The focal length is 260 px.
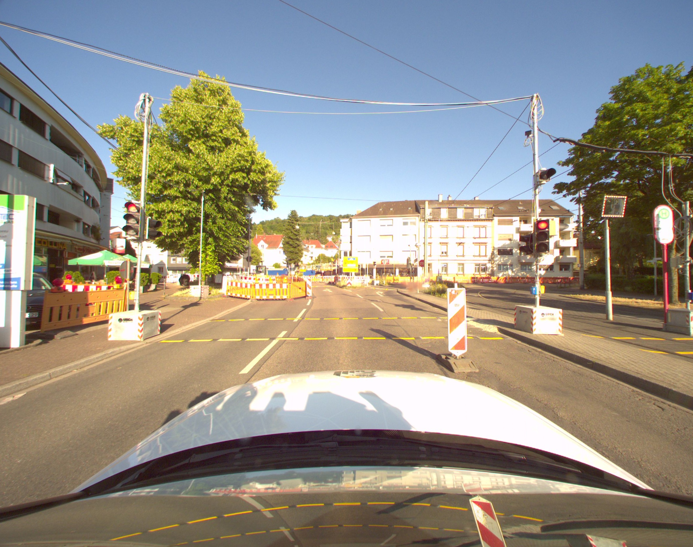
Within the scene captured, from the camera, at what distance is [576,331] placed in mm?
7136

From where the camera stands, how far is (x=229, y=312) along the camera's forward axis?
10.9m

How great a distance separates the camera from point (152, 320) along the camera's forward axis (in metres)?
6.48

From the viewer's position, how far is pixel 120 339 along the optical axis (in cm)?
609

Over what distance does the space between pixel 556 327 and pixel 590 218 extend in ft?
40.9

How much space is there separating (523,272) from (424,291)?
36.7 meters

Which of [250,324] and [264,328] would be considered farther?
[250,324]

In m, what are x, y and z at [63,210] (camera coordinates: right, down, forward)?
(-20.45, -4.33, 18.43)

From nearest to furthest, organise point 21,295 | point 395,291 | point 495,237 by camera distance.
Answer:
point 21,295
point 395,291
point 495,237

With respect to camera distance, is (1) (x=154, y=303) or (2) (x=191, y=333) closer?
(2) (x=191, y=333)

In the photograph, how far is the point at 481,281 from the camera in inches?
1608

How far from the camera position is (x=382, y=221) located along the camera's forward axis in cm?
4914

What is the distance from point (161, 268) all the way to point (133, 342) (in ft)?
238

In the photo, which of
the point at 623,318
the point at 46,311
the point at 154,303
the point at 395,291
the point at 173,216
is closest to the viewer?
the point at 46,311

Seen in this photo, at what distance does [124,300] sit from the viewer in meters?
8.41

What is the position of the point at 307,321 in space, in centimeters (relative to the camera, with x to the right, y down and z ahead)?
(-144, 159, 848)

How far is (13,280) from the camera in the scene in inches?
205

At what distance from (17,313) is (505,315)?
501 inches

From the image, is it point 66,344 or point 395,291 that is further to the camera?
point 395,291

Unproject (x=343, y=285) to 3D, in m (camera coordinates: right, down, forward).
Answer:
(-0.88, 1.51, 28.33)

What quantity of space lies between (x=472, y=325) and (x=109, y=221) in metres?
41.8

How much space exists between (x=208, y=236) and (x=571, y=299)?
2398 cm

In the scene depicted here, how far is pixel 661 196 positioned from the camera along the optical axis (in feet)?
39.9
